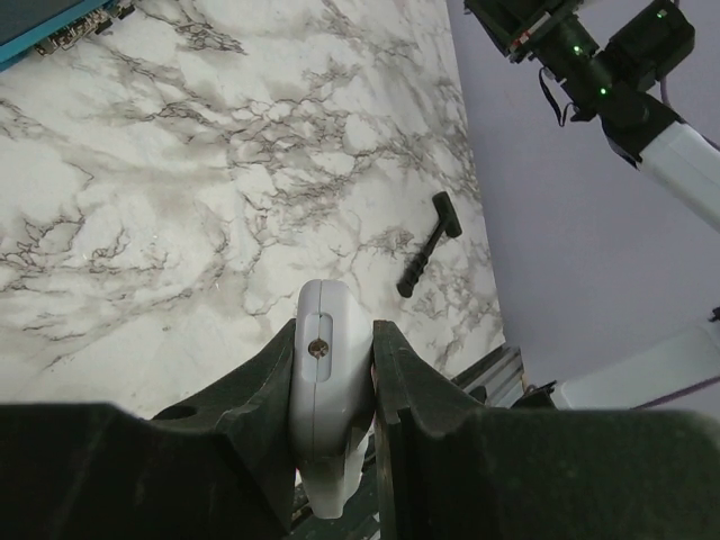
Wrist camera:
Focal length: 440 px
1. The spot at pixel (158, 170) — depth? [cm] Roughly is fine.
About 30 cm
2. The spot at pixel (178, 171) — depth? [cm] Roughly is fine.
About 32 cm
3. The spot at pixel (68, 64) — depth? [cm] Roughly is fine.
About 26 cm
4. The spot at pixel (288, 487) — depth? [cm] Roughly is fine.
About 10 cm
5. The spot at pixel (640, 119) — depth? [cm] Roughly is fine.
About 47 cm
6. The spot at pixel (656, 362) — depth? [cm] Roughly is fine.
About 47 cm
